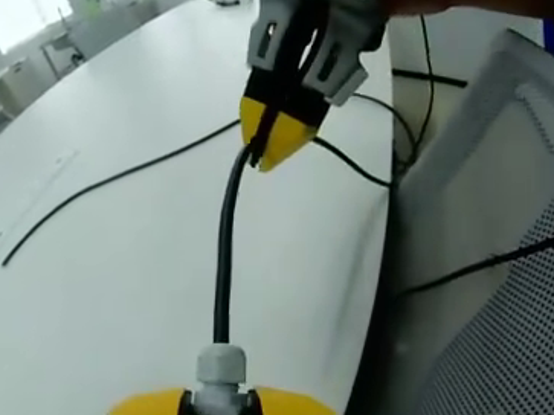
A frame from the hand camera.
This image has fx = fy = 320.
Find the depth of the point at (x=122, y=232).
1. 38.3 centimeters
2. 77.7 centimeters
Answer:
1. 38.3 centimeters
How far into the scene is the point at (x=473, y=157), counting from the camera?
1. 24.8 centimeters
2. 38.9 centimeters
Answer:
1. 24.8 centimeters
Work out how far the point at (x=362, y=322) is from the camera's viewpoint.
1. 40.6 centimeters
2. 27.1 centimeters
Answer:
2. 27.1 centimeters
